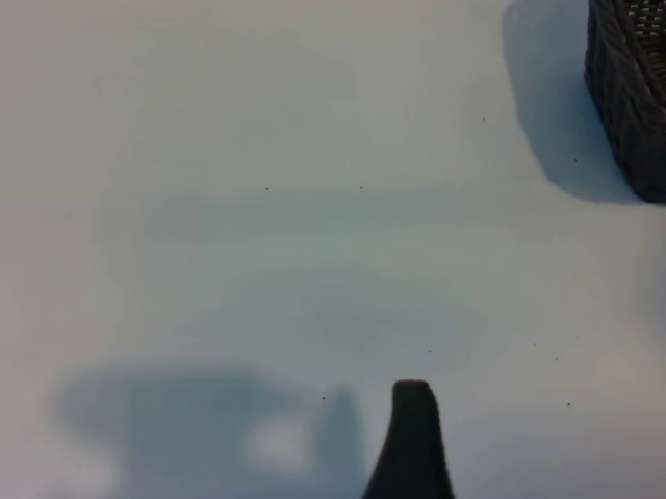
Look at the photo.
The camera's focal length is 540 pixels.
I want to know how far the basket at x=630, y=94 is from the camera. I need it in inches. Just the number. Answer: 13.7
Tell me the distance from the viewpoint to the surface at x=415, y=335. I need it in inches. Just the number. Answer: 12.3
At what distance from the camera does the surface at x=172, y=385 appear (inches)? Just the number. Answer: 11.7
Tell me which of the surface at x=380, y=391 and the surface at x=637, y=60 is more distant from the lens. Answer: surface at x=637, y=60
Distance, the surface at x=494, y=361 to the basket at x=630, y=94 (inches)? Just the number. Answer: 7.7
